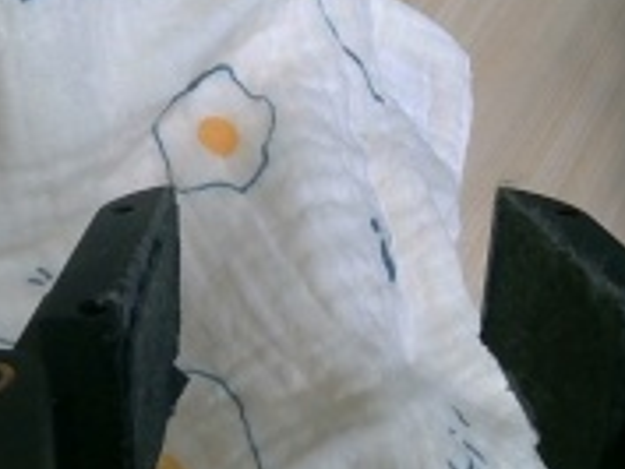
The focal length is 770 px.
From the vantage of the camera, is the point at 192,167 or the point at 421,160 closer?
the point at 192,167

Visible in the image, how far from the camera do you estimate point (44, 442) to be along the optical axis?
6.0 cm

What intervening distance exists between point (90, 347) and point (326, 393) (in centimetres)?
6.8

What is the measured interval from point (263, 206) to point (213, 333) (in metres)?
0.03

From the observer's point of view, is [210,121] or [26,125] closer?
[26,125]

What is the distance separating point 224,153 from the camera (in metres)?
0.15

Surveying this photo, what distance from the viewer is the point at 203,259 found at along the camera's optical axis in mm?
145

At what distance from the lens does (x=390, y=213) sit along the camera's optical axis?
0.580ft

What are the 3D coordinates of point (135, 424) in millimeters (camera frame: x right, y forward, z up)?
(-18, 77, -19)

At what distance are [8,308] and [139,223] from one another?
51mm

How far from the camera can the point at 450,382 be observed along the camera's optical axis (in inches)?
6.46

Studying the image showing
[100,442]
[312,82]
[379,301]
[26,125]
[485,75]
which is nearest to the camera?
[100,442]

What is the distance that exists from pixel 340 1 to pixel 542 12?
117 mm

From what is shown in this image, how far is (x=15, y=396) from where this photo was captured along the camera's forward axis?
0.07 metres

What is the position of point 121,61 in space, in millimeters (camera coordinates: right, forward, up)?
(-35, 138, 32)

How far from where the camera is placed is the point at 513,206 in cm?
9.9

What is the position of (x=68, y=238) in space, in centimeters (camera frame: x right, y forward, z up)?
(-4.3, 13.4, -0.1)

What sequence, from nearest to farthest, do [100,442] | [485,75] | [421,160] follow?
1. [100,442]
2. [421,160]
3. [485,75]

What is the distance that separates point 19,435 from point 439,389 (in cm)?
10.6

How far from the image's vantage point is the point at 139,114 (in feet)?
0.47

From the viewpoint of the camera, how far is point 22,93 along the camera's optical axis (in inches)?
4.83

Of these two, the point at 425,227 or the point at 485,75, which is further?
the point at 485,75

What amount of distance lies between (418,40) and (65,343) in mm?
168
